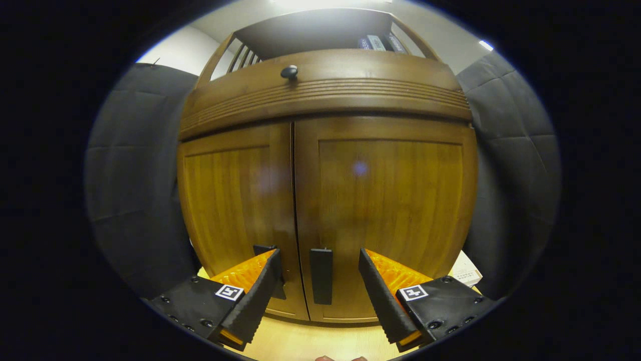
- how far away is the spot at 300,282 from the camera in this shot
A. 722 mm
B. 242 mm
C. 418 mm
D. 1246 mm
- B
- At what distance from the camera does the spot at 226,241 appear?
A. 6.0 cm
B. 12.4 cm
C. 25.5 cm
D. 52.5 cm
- C
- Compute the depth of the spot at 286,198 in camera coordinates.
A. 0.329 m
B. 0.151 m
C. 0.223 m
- C
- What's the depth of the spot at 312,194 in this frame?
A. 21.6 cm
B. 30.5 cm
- A
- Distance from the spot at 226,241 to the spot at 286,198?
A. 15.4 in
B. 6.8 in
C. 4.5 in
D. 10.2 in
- B
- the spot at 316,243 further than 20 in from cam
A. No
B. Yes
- A
